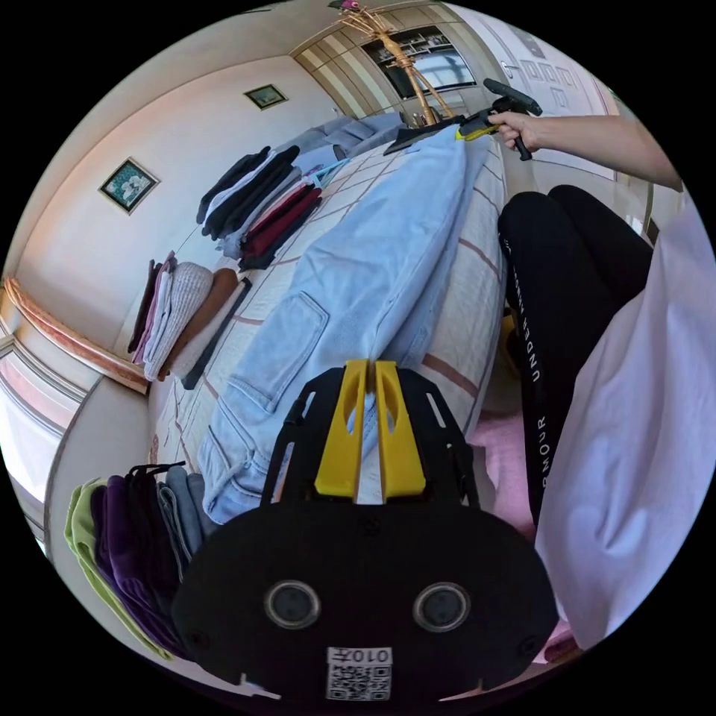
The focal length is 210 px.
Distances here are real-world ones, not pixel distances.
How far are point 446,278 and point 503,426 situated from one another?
33.6cm

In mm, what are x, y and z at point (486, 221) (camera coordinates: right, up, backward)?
(278, 316, -344)

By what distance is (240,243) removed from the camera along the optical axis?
616 millimetres

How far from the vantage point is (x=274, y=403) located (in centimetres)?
26.6

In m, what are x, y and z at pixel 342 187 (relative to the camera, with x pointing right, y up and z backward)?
(-0.079, 0.815, -0.757)

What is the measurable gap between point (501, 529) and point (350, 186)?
3.470 feet

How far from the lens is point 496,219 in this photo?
1.195 feet

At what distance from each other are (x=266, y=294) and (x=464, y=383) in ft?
1.90

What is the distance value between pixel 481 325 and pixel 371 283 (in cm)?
18.7

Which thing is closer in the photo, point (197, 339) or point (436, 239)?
point (436, 239)

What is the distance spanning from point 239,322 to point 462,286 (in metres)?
0.64

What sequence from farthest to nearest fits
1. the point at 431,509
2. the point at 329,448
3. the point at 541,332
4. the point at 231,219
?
the point at 231,219, the point at 541,332, the point at 329,448, the point at 431,509

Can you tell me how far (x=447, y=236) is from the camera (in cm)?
28.1

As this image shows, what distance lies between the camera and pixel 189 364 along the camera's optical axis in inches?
23.45

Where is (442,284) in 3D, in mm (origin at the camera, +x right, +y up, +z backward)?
(120, 117, -278)

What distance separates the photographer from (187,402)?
63.6 cm

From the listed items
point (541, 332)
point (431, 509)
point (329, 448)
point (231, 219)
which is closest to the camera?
point (431, 509)

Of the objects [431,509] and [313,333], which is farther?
[313,333]

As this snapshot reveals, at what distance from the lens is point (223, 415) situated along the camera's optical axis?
310 mm

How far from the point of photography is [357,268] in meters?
0.33

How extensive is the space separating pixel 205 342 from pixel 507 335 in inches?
49.36

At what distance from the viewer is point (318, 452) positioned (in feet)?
0.24

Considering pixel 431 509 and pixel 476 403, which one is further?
pixel 476 403
